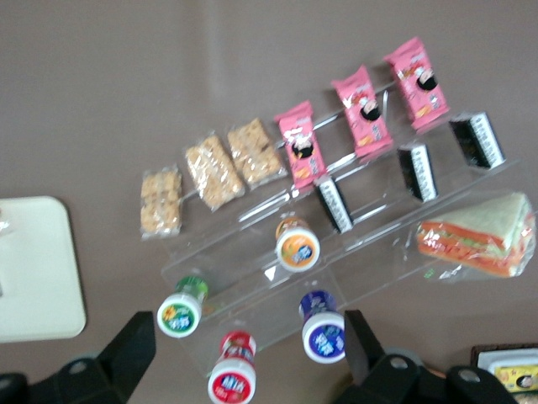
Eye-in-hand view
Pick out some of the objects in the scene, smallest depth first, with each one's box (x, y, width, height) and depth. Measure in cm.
wrapped sandwich: [417, 193, 118, 84], 33.8 cm
white bottle green cap: [302, 311, 43, 53], 36.3 cm
white bottle red cap: [208, 330, 48, 74], 37.0 cm
black white small box: [450, 112, 55, 56], 41.8 cm
black white small box: [398, 142, 40, 60], 41.9 cm
white bottle green cap: [156, 293, 46, 45], 42.5 cm
black white small box: [314, 175, 39, 58], 42.5 cm
pink snack packet: [384, 37, 66, 93], 48.1 cm
pink snack packet: [331, 66, 62, 91], 48.5 cm
pink snack packet: [274, 101, 53, 88], 49.1 cm
clear plastic display stand: [162, 86, 358, 289], 58.4 cm
white plastic tray: [0, 196, 86, 147], 59.6 cm

